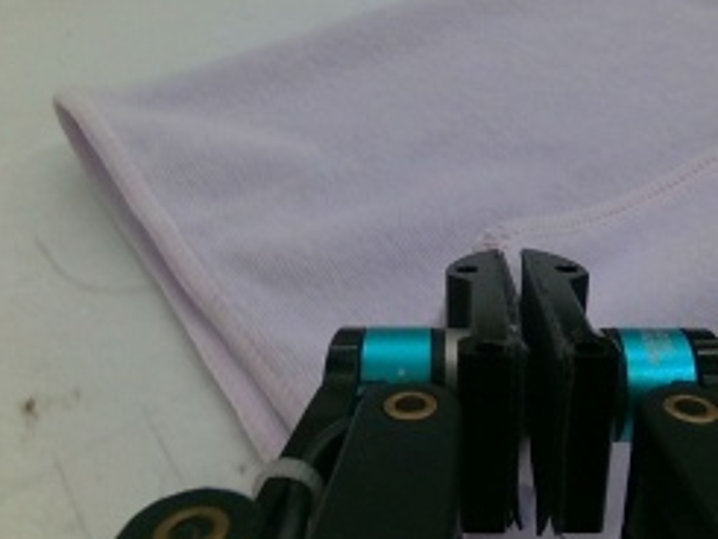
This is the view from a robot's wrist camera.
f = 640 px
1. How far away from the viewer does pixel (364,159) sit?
About 20.8 centimetres.
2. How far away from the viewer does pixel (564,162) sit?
About 20.5 centimetres.
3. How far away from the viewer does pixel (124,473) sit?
About 14.5 centimetres.
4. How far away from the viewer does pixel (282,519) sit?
About 6.2 centimetres.
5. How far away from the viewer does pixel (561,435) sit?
About 7.7 centimetres.
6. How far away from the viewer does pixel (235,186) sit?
About 20.0 centimetres.
